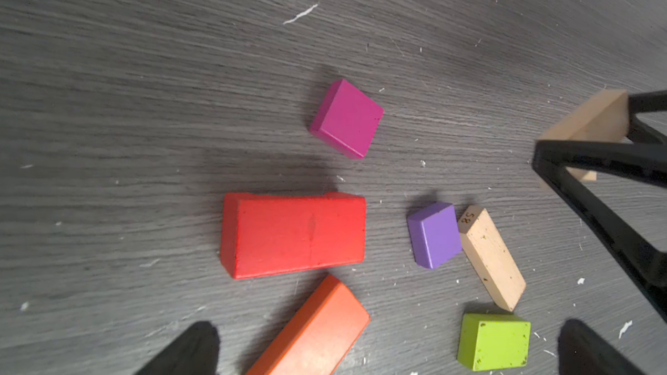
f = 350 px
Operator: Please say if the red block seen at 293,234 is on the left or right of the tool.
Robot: left
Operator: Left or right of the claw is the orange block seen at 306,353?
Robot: left
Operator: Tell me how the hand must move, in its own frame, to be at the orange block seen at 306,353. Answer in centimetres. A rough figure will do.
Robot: left 4, down 7, forward 5
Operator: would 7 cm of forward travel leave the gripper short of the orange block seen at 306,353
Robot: No
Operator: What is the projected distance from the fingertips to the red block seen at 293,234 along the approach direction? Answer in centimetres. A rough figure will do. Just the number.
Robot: 6
